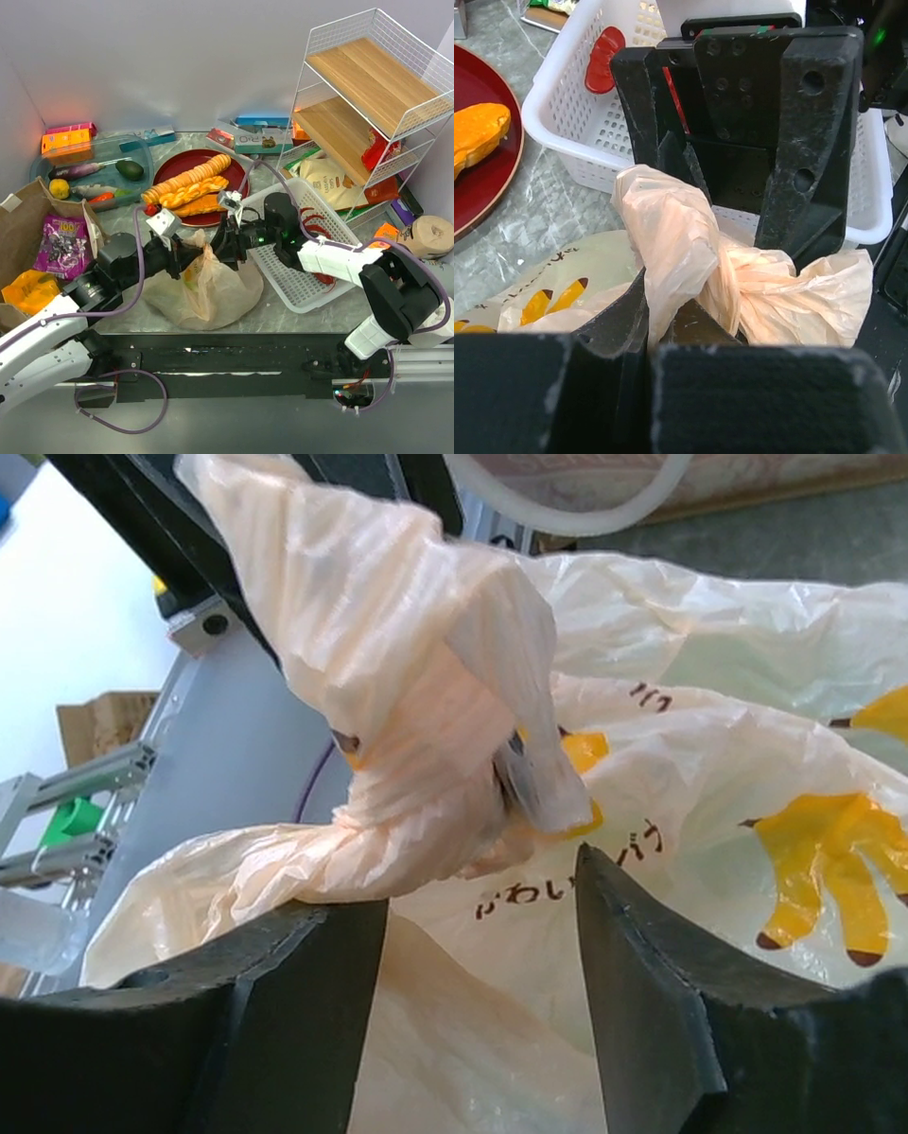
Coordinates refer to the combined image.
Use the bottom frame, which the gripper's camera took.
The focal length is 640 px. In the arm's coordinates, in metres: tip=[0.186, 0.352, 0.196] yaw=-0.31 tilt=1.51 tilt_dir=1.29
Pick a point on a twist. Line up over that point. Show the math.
Twist: pixel (400, 719)
Going straight down, the gripper lands at: (545, 909)
Offset right in the image ≈ 0.021 m (as if seen from straight overhead; perspective puts the point's pixel left of the landing spot)
Offset up in the image ≈ -0.007 m (as if seen from straight overhead; perspective puts the point's pixel above the landing spot)
Image right, in the arm's axes = (cos(yaw), sin(yaw)) = (cos(-0.31), sin(-0.31)) = (0.952, -0.305)
Image up, in the arm's axes = (-sin(yaw), cos(yaw)) = (0.305, 0.952)
Move = offset right × image right + offset up × image up = 0.021 × (0.952, -0.305) + (-0.007) × (0.305, 0.952) = (0.018, -0.013) m
Goal = tip + move = (0.186, 0.352) + (0.018, -0.013) = (0.204, 0.339) m
Distance to move = √(0.018² + (-0.013)²) = 0.022 m
Lined up before the move (within 0.02 m)? 0.022 ≥ 0.02, so no
